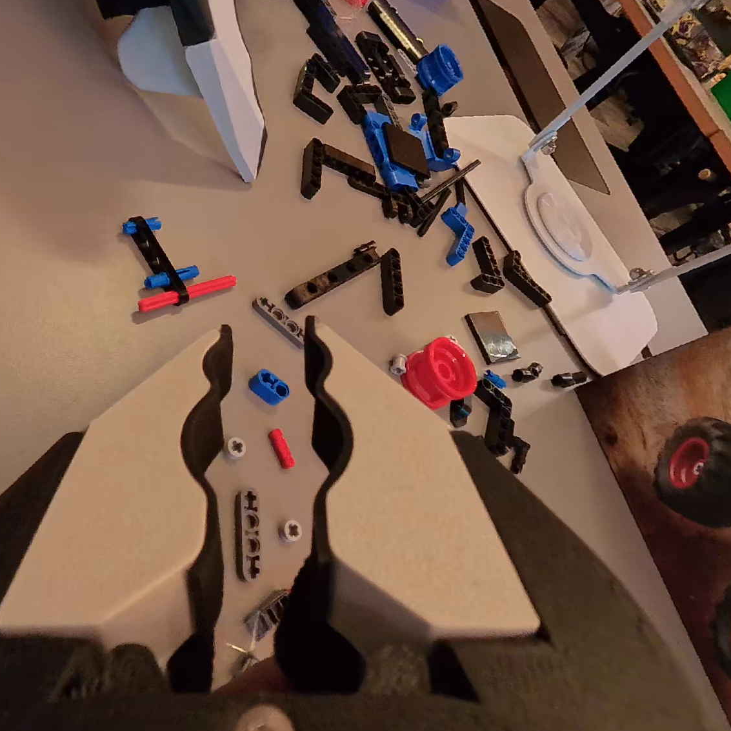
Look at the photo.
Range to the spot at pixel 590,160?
About 605 mm
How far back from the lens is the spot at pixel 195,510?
About 74 mm
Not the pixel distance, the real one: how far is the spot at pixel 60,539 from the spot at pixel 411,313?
About 238 mm
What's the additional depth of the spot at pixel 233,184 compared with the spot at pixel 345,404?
About 139 mm
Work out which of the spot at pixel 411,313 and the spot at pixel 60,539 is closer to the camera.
The spot at pixel 60,539
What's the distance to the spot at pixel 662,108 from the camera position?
About 1794 mm
